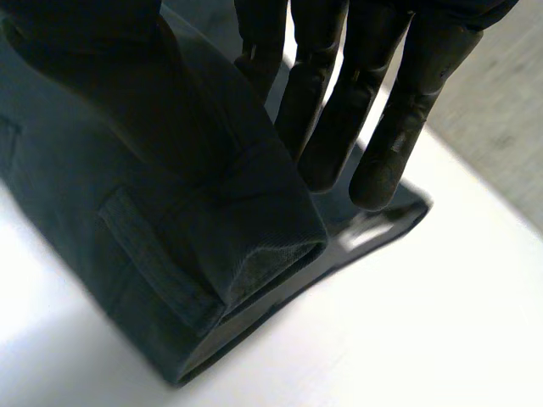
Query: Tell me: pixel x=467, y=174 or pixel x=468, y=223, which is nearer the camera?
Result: pixel x=468, y=223
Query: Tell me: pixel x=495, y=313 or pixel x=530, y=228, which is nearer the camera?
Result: pixel x=495, y=313
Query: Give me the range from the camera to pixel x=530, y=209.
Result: around 59 cm
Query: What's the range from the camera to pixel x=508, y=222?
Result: around 56 cm
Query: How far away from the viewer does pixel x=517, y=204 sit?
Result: around 60 cm
